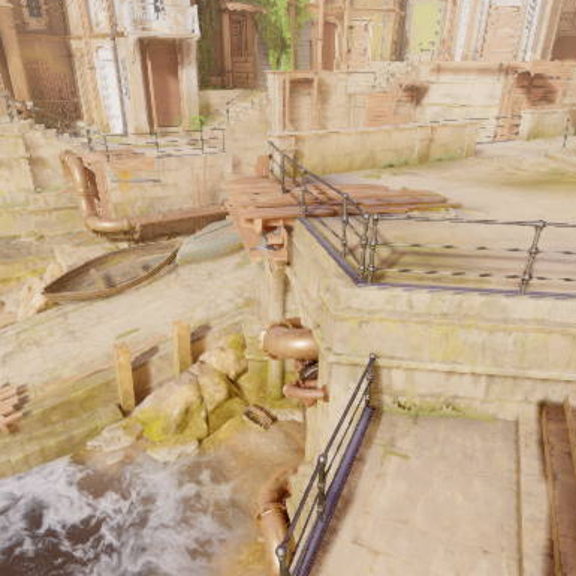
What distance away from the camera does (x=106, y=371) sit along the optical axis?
14.0 m

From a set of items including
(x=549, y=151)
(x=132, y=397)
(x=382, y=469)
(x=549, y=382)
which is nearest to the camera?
(x=382, y=469)

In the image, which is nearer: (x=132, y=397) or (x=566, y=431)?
(x=566, y=431)

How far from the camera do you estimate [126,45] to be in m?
23.1

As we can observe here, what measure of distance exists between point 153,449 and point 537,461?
9.92 metres

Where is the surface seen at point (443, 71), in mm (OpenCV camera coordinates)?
(9068, -12481, 29113)

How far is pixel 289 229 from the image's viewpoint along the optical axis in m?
10.2

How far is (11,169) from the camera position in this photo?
808 inches

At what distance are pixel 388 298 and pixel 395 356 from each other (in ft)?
2.93

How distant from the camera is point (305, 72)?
25.9 meters

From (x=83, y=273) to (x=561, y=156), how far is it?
57.6 feet

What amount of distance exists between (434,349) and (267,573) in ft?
20.2

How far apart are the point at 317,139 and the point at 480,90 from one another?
65.1 feet

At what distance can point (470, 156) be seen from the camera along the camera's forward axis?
56.4 ft

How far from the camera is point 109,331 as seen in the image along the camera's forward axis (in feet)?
52.6

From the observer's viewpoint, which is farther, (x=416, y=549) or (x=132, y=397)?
(x=132, y=397)

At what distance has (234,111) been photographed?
84.6 ft

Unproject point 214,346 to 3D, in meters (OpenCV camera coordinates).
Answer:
(-2.33, 1.92, 15.07)

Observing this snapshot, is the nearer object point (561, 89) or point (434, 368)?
point (434, 368)

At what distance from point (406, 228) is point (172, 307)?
10.1m

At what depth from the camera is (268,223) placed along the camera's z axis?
32.2ft

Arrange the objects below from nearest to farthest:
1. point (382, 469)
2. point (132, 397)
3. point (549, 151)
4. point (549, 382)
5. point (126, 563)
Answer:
point (382, 469)
point (549, 382)
point (126, 563)
point (132, 397)
point (549, 151)

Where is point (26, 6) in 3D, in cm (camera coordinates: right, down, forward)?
(-1276, -1354, 2443)
